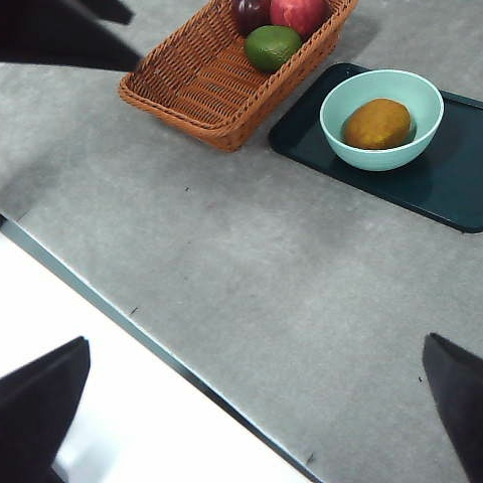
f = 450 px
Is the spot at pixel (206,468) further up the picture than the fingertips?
Nope.
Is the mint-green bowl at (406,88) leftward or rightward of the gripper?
Pretty sure it's right.
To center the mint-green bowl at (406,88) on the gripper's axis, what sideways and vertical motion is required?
It's 15.9 centimetres to the right and 4.8 centimetres up.
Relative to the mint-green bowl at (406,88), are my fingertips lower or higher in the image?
The fingertips are lower in the image.
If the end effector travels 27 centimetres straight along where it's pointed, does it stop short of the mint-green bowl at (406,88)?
Yep.
